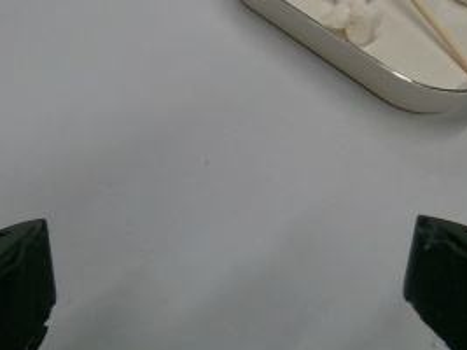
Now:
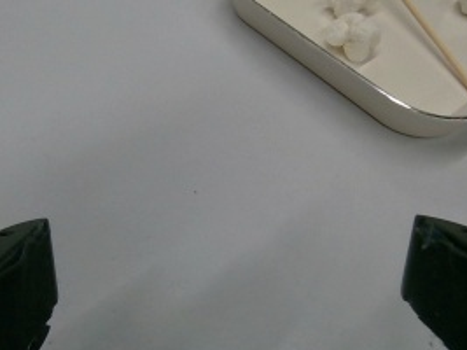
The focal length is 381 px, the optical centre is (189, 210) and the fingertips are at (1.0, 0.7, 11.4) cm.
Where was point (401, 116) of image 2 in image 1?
[404, 91]
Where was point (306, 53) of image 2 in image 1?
[311, 34]
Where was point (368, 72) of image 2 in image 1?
[370, 51]
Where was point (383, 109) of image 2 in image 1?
[387, 85]
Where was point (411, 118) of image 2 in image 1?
[414, 92]
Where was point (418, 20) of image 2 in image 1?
[416, 6]
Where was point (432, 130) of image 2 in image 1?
[435, 104]
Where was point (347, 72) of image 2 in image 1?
[350, 50]
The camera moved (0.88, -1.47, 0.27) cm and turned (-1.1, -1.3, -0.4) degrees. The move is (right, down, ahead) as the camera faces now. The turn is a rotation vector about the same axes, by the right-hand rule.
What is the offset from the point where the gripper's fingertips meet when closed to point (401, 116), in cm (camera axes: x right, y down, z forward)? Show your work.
Match in image 1: (404, 91)
Lens distortion: small
With the camera's turn undone = (404, 91) rotated by (1.1, 1.3, 0.4) degrees = (418, 83)
Disparity in y = 83 − 116 = -33 px
Pixels from centre = 83 − 210 = -127 px
Depth = (focal length × move down − pixels from centre × move ahead) / disparity = (381 × (-1.47) − (-127) × 0.27) / (-33) = (-560.07 − (-34.29)) / (-33) = -525.78 / (-33) = 15.9 cm
Right of the camera = (x − centre x) × depth / focal length = (401 − 189) × 15.9 / 381 = 8.8 cm
Down from the camera = (y − centre y) × depth / focal length = (116 − 210) × 15.9 / 381 = -3.9 cm
Offset = (right, down, depth) − fingertips = (8.8, -3.9, 15.9) − (1.0, 0.7, 11.4) = (7.8, -4.6, 4.5) cm
Would closing now pinch that exact spot? no
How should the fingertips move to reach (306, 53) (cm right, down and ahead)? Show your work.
Match in image 1: (311, 34)
Lens distortion: small
With the camera's turn undone = (311, 34) rotated by (1.1, 1.3, 0.4) degrees = (323, 25)
Disparity in y = 25 − 53 = -28 px
Pixels from centre = 25 − 210 = -185 px
Depth = (focal length × move down − pixels from centre × move ahead) / disparity = (381 × (-1.47) − (-185) × 0.27) / (-28) = (-560.07 − (-49.95)) / (-28) = -510.12 / (-28) = 18.2 cm
Right of the camera = (x − centre x) × depth / focal length = (306 − 189) × 18.2 / 381 = 5.6 cm
Down from the camera = (y − centre y) × depth / focal length = (53 − 210) × 18.2 / 381 = -7.5 cm
Offset = (right, down, depth) − fingertips = (5.6, -7.5, 18.2) − (1.0, 0.7, 11.4) = (4.6, -8.2, 6.8) cm
Would closing now pinch that exact spot? no
